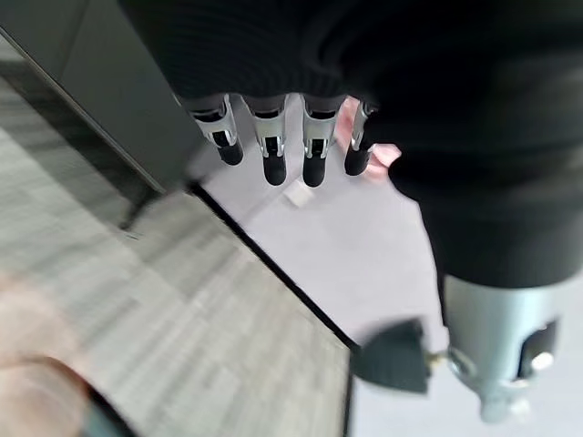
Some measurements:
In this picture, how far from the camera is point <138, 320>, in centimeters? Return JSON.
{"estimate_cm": 74.6}
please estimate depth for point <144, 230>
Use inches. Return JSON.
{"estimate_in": 36.1}
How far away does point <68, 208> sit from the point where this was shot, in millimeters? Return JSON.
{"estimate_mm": 770}
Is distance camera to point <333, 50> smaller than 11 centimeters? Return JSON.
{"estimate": true}
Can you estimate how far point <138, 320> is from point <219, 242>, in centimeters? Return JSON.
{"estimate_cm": 44.6}
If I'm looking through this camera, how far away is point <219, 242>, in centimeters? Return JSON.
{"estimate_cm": 113.5}
